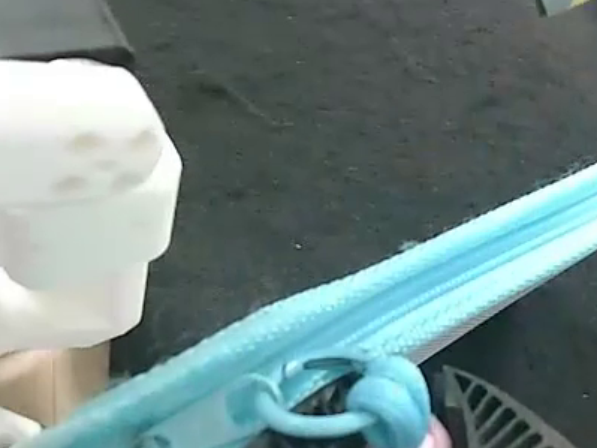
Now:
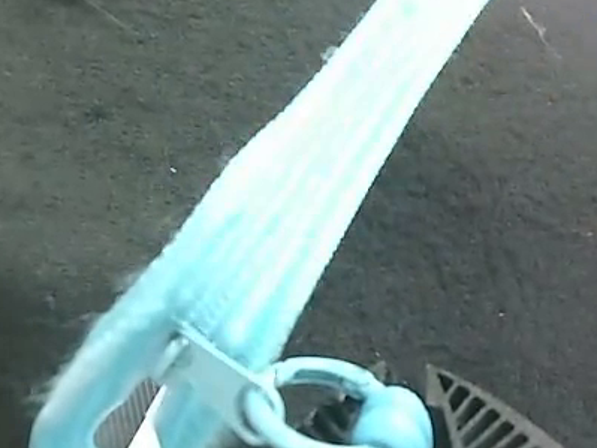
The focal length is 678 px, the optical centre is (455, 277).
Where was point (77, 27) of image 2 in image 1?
[225, 117]
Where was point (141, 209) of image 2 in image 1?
[270, 280]
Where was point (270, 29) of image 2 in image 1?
[386, 119]
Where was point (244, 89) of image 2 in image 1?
[362, 174]
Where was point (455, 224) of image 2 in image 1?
[544, 305]
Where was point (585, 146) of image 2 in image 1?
out of view
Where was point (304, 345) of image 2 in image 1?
hidden
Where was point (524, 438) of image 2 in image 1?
on the gripper
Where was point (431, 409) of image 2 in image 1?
on the gripper
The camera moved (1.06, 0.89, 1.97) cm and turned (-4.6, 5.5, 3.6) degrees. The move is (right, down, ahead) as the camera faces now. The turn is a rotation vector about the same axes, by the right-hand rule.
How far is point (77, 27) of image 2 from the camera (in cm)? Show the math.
Same point in image 1: (225, 117)
Lens distortion: small
Corrected for the turn = (225, 117) rotated by (4.6, -5.5, -3.6) degrees = (131, 69)
Shift in x = 131 − 77 = 54 px
Pixels from centre = 131 − 455 = -324 px
Depth = (focal length × move right − pixels from centre × move ahead) ÷ shift = (678 × 1.06 − (-324) × 1.97) ÷ 54 = (718.68 − (-638.28)) ÷ 54 = 1356.96 ÷ 54 = 25.1 cm
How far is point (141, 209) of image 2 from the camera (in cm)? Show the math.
Same point in image 1: (270, 280)
Lens distortion: small
Corrected for the turn = (270, 280) rotated by (4.6, -5.5, -3.6) degrees = (196, 239)
Shift in x = 196 − 141 = 55 px
Pixels from centre = 196 − 455 = -259 px
Depth = (focal length × move right − pixels from centre × move ahead) ÷ shift = (678 × 1.06 − (-259) × 1.97) ÷ 55 = (718.68 − (-510.23)) ÷ 55 = 1228.91 ÷ 55 = 22.3 cm
